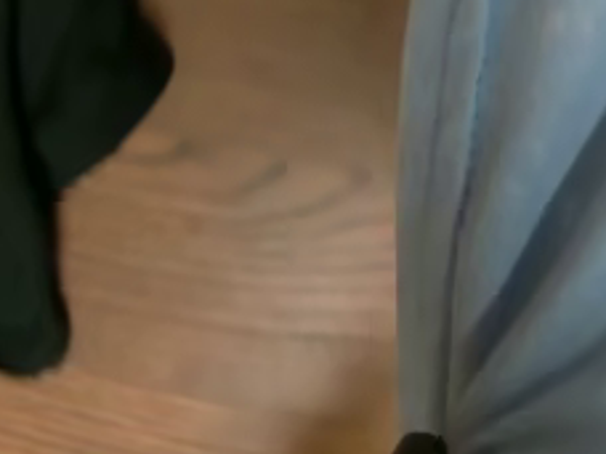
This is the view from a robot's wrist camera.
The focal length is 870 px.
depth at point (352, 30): 313 millimetres
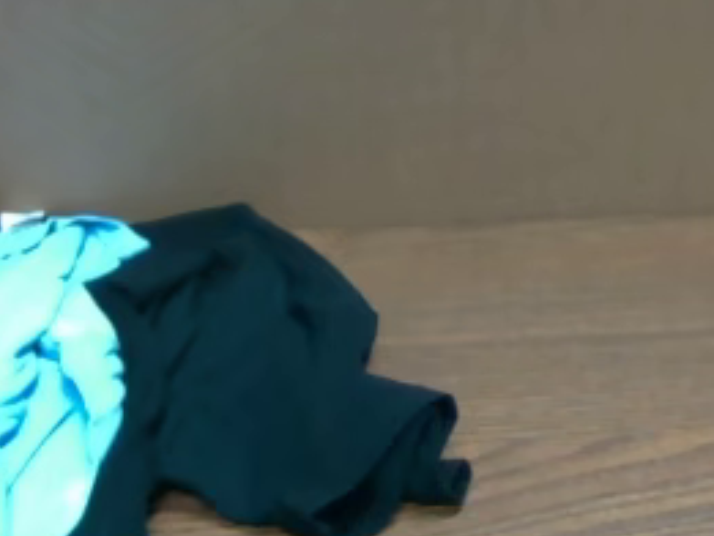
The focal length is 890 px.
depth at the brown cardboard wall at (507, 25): 555 millimetres
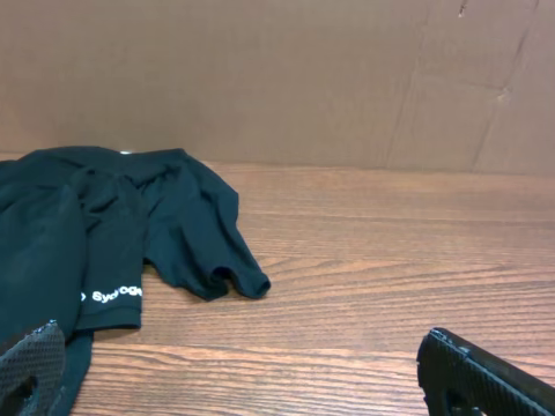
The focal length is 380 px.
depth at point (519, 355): 322 millimetres
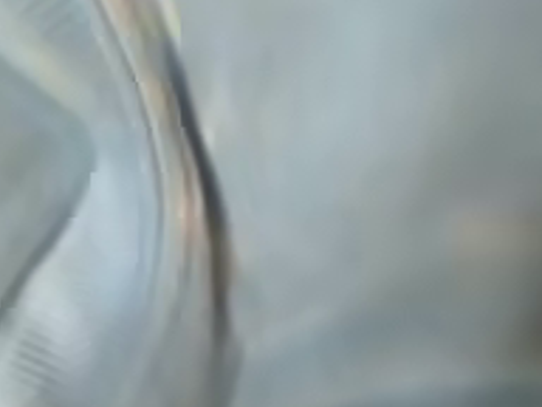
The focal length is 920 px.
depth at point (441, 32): 116 millimetres
